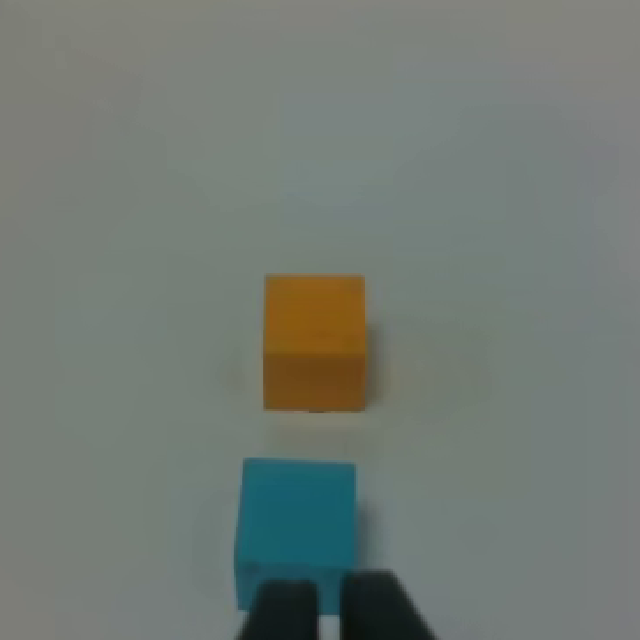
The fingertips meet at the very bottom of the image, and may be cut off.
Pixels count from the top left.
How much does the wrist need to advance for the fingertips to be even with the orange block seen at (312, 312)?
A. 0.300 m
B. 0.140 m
A
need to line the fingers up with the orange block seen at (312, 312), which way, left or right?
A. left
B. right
B
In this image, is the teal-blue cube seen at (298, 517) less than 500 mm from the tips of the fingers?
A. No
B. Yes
B
